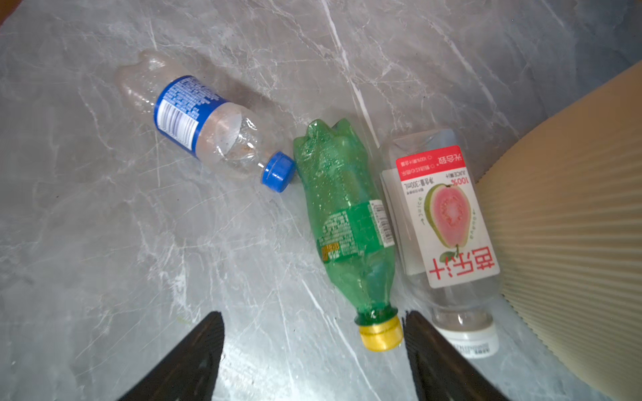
The distance of the yellow cap at (381, 334) from the guava label at (448, 222) is about 87 millimeters.
To grasp the guava label, the gripper must open about 50 millimeters.
